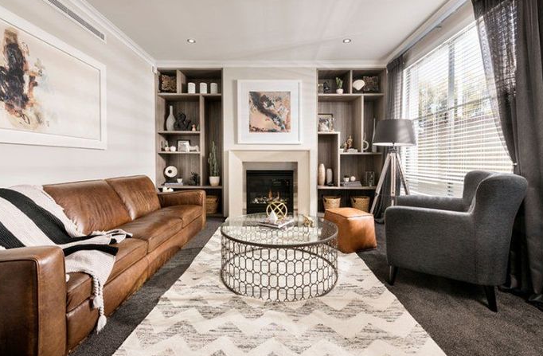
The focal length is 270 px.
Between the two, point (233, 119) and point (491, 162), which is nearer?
point (491, 162)

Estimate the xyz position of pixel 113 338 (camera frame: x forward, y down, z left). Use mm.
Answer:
(1490, 856, 846)

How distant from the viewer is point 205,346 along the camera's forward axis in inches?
55.9

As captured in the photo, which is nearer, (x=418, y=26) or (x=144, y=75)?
(x=418, y=26)

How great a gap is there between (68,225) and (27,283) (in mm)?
980

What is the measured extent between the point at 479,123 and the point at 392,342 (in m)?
2.19

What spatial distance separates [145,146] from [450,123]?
4084 millimetres

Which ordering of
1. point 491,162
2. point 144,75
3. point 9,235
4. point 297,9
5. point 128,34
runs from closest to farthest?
point 9,235, point 491,162, point 297,9, point 128,34, point 144,75

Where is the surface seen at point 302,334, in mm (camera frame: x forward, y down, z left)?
(1512, 849, -172)

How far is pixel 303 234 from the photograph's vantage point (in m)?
2.19

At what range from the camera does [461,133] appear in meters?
2.81

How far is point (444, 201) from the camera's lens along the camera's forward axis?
2.48 metres

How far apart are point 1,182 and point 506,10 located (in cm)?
395

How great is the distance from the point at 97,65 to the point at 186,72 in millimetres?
1822

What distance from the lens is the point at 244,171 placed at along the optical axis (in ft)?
15.3

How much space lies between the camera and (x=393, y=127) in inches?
132

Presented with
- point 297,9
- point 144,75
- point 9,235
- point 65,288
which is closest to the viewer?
point 65,288

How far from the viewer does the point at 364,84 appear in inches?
181

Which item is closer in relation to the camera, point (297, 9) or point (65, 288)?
point (65, 288)

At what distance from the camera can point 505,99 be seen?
2058 millimetres

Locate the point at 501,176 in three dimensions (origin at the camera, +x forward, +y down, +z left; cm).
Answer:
(170, -1, -143)

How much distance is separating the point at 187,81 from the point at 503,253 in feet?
16.1

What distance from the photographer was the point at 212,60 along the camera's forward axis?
4364 millimetres
